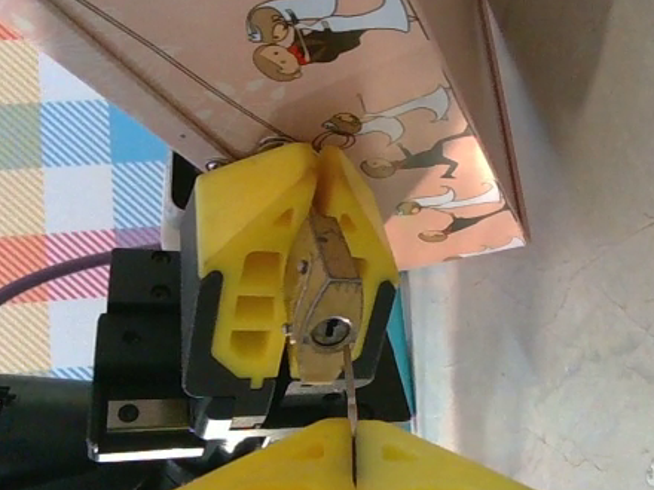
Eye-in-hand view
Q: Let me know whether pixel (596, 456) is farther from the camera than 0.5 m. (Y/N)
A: N
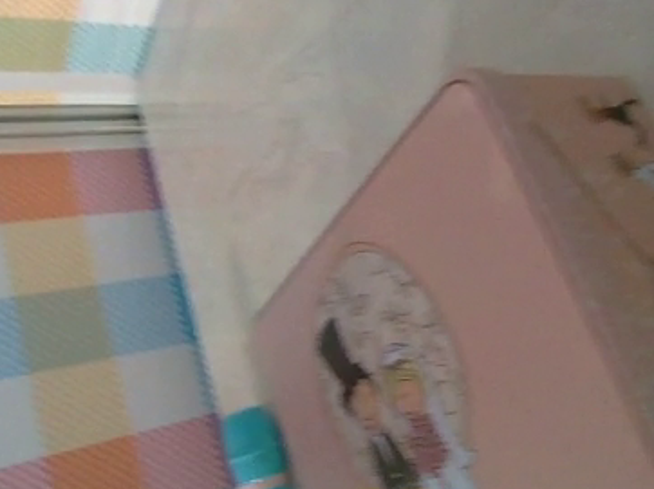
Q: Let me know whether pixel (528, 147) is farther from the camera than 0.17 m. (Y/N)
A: Y
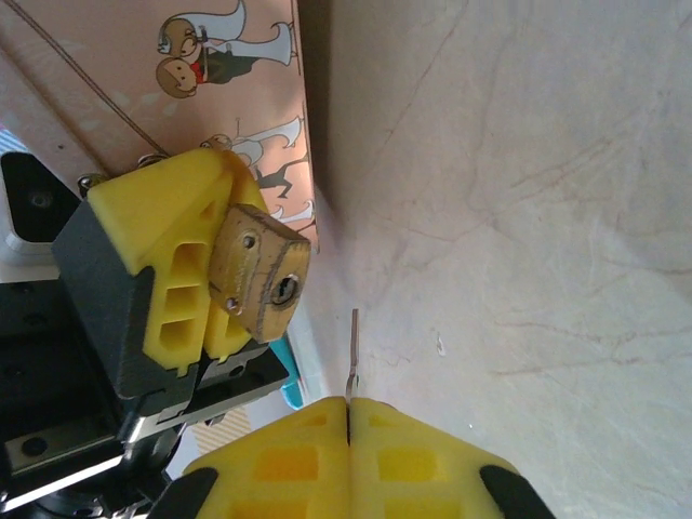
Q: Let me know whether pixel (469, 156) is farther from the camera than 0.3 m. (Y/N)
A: N
